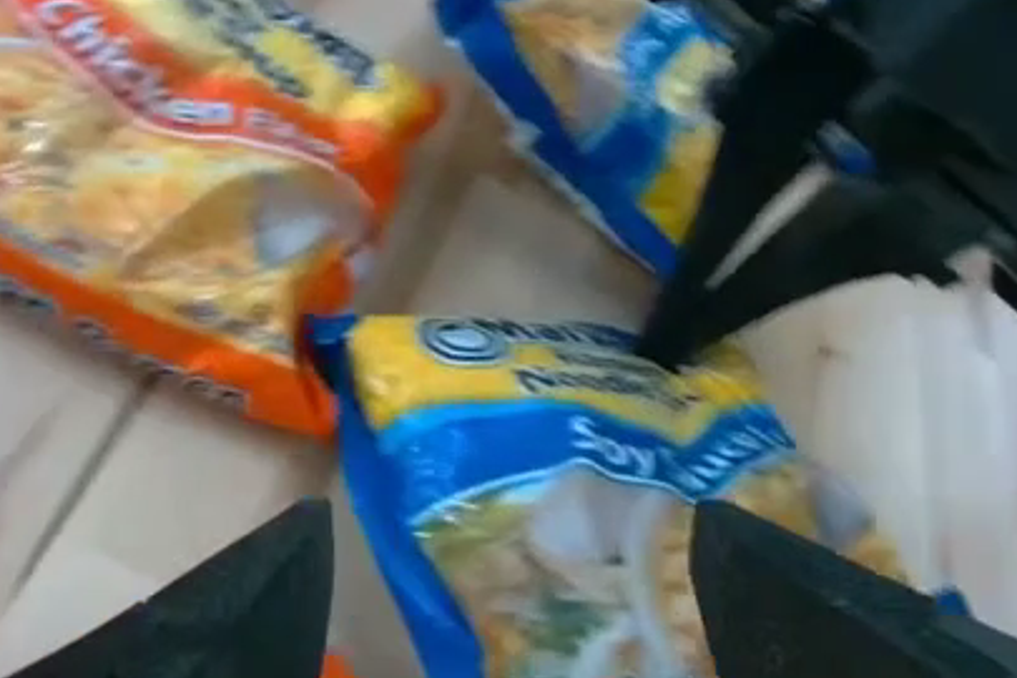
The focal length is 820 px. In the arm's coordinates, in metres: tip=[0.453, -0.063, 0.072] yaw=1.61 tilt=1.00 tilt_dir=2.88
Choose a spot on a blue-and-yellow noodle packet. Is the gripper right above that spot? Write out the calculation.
Blue-and-yellow noodle packet: pixel (538, 450)
Where the gripper would land: (399, 624)
Offset right in the picture ≈ 0.024 m
Offset up in the picture ≈ 0.034 m
Picture right, in the arm's axes = (cos(yaw), sin(yaw)) = (cos(1.61), sin(1.61)) = (-0.039, 0.999)
Picture up, in the arm's axes = (-sin(yaw), cos(yaw)) = (-0.999, -0.039)
Move = offset right × picture right + offset up × picture up = 0.024 × (-0.039, 0.999) + 0.034 × (-0.999, -0.039) = (-0.035, 0.023) m
Goal = tip + move = (0.453, -0.063) + (-0.035, 0.023) = (0.418, -0.040) m
Length of the move = √((-0.035)² + 0.023²) = 0.042 m
Lined up (within 0.02 m)? 0.042 ≥ 0.02, so no
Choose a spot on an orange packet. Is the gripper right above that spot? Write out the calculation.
Orange packet: pixel (69, 119)
Where the gripper would land: (399, 624)
Offset right in the picture ≈ -0.075 m
Offset up in the picture ≈ 0.088 m
Picture right, in the arm's axes = (cos(yaw), sin(yaw)) = (cos(1.61), sin(1.61)) = (-0.039, 0.999)
Picture up, in the arm's axes = (-sin(yaw), cos(yaw)) = (-0.999, -0.039)
Move = offset right × picture right + offset up × picture up = -0.075 × (-0.039, 0.999) + 0.088 × (-0.999, -0.039) = (-0.085, -0.078) m
Goal = tip + move = (0.453, -0.063) + (-0.085, -0.078) = (0.368, -0.141) m
Length of the move = √((-0.085)² + (-0.078)²) = 0.115 m
Lined up (within 0.02 m)? 0.115 ≥ 0.02, so no
